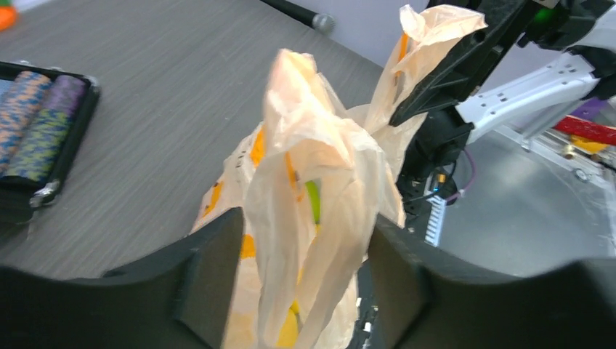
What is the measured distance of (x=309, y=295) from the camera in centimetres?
12.6

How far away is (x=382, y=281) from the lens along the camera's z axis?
113 mm

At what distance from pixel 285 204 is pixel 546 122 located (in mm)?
823

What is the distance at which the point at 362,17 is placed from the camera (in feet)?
2.406

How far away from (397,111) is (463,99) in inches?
3.34

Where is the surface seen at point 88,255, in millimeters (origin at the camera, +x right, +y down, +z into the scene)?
(-269, 98, 381)

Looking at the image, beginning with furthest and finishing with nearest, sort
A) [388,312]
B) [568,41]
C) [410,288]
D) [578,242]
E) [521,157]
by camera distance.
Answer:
1. [521,157]
2. [578,242]
3. [568,41]
4. [388,312]
5. [410,288]

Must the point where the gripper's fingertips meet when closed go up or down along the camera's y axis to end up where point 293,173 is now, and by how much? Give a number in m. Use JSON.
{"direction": "up", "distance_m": 0.019}

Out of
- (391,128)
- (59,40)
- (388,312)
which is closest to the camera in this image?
(388,312)

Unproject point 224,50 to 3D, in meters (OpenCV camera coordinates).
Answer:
(-0.170, -0.256, 0.641)

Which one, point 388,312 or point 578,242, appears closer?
point 388,312

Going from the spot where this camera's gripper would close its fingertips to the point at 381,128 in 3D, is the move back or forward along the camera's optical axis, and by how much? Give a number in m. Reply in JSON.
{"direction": "forward", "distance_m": 0.086}

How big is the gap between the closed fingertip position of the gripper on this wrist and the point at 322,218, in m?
0.035

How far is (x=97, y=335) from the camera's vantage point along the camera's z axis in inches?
2.04

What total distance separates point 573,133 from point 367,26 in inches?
23.48

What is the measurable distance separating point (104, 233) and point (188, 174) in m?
0.133

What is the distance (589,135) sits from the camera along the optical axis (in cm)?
78.2

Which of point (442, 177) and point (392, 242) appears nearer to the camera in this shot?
point (392, 242)

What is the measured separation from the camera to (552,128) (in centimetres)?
81.4

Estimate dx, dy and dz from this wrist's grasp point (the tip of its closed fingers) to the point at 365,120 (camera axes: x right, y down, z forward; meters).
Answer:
(0.046, -0.059, 0.082)

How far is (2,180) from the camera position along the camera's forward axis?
35.9 cm

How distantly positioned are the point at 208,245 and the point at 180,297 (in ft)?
0.072

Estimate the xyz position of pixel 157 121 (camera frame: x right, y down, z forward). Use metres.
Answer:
(-0.244, -0.087, 0.509)

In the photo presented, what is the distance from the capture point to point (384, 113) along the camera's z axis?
0.733ft

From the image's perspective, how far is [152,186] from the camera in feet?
1.472

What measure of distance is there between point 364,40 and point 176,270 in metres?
0.802

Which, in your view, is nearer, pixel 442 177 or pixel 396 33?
pixel 442 177
